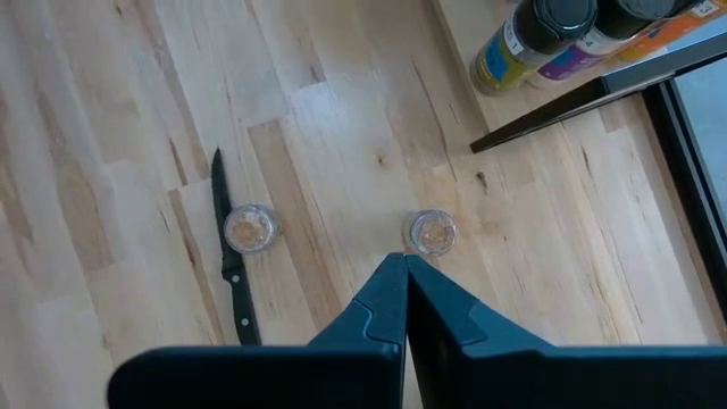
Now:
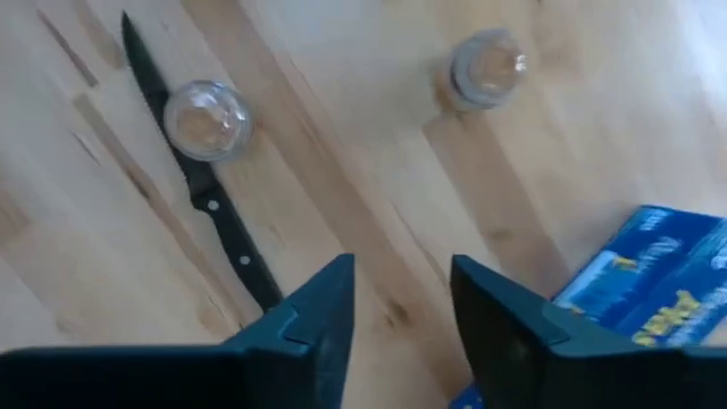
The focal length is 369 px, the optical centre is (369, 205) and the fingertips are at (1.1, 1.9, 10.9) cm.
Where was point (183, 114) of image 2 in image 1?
[238, 224]
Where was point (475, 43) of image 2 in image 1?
[425, 217]
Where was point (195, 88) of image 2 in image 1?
[249, 209]
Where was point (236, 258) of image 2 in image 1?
[239, 319]
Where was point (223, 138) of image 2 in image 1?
[256, 242]
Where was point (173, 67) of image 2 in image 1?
[238, 188]
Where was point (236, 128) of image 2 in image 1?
[267, 238]
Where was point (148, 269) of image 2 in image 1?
[176, 314]
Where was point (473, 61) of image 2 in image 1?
[423, 227]
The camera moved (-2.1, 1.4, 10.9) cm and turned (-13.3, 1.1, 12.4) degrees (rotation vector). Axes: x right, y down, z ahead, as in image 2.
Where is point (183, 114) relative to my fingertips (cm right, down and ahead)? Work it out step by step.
Same point in image 1: (238, 224)
Lens distortion: small
Corrected for the turn = (238, 224) rotated by (13.3, -1.1, -12.4) degrees = (227, 167)
Parallax in y = 167 - 114 = 53 px
Pixels from centre = 167 - 205 = -38 px
Depth = (focal length · move down - pixels from centre · move ahead) / parallax = (369 · 1.4 - (-38) · 10.9) / 53 = (516.6 - (-414.2)) / 53 = 930.8 / 53 = 17.6 cm
Right of the camera = (x - centre x) · depth / focal length = (183 - 369) · 17.6 / 369 = -8.9 cm
Down from the camera = (y - centre y) · depth / focal length = (114 - 205) · 17.6 / 369 = -4.3 cm
Offset = (right, down, depth) - fingertips = (-8.9, -4.3, 17.6) - (1.1, 1.9, 10.9) = (-10.0, -6.2, 6.7) cm
Is that point where the fingertips would close? no
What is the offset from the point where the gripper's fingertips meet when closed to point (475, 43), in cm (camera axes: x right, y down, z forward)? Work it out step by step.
Same point in image 1: (425, 217)
Lens distortion: small
Corrected for the turn = (425, 217) rotated by (13.3, -1.1, -12.4) degrees = (411, 119)
Parallax in y = 119 - 43 = 76 px
Pixels from centre = 119 - 205 = -86 px
Depth = (focal length · move down - pixels from centre · move ahead) / parallax = (369 · 1.4 - (-86) · 10.9) / 76 = (516.6 - (-937.4)) / 76 = 1454 / 76 = 19.1 cm
Right of the camera = (x - centre x) · depth / focal length = (475 - 369) · 19.1 / 369 = 5.5 cm
Down from the camera = (y - centre y) · depth / focal length = (43 - 205) · 19.1 / 369 = -8.4 cm
Offset = (right, down, depth) - fingertips = (5.5, -8.4, 19.1) - (1.1, 1.9, 10.9) = (4.4, -10.3, 8.2) cm
Is that point where the fingertips would close? no
